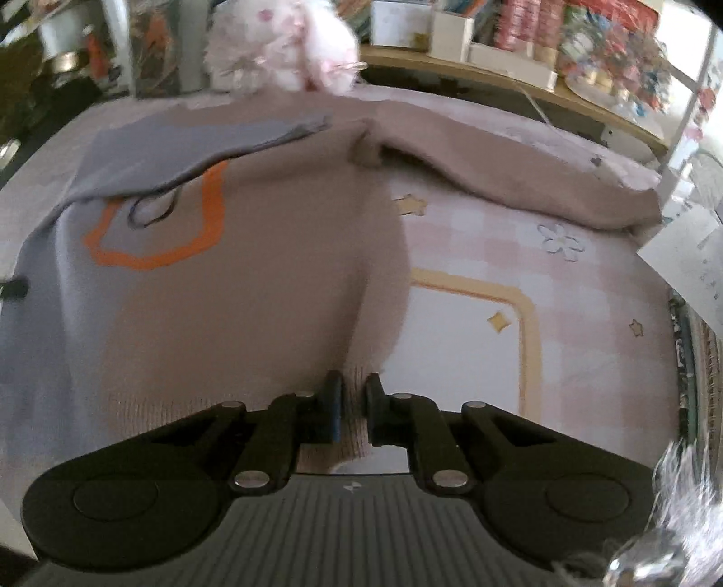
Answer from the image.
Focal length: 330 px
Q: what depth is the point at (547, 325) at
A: around 0.19 m
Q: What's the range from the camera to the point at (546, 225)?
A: around 0.25 m
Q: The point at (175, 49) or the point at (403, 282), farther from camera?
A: the point at (175, 49)
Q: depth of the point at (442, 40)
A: around 0.35 m
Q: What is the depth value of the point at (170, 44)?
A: around 0.35 m
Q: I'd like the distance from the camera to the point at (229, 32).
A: around 0.32 m
